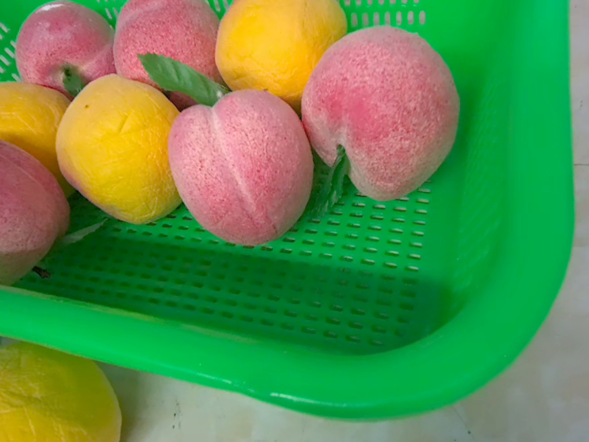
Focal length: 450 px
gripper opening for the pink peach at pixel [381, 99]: 0.075 m
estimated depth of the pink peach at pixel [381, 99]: 0.209 m
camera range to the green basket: 0.233 m
